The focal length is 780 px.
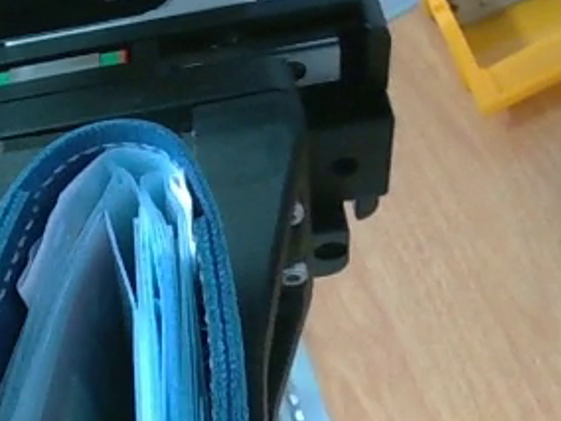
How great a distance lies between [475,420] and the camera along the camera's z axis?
1.454ft

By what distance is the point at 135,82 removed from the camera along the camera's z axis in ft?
0.490

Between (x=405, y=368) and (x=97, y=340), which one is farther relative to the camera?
(x=405, y=368)

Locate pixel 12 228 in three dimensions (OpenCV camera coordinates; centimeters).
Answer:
(-3.2, 0.2, 9.2)

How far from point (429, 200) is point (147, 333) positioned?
18.84 inches

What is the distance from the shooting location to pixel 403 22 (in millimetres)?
664

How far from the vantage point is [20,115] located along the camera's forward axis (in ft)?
0.479

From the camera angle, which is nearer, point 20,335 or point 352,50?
point 20,335

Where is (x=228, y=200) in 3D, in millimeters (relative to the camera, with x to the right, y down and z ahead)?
(-9, -2, 135)

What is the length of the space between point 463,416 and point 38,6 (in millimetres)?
388

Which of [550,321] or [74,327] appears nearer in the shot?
[74,327]

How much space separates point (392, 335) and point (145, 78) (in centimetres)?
37.5

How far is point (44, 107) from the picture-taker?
0.147 metres

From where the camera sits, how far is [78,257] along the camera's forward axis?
9.1 centimetres

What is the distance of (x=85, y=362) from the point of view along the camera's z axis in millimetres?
89

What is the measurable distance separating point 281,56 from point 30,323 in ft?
0.287

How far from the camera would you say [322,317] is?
526 mm

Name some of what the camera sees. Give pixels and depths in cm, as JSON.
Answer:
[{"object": "credit cards", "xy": [176, 386], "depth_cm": 7.5}]
